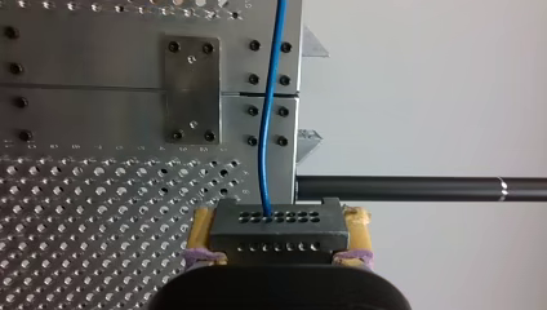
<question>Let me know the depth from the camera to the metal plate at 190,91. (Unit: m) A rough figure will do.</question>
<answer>0.37 m</answer>
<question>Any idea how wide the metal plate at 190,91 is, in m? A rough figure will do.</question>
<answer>0.05 m</answer>
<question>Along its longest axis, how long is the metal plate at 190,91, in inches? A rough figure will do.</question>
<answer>4 in</answer>
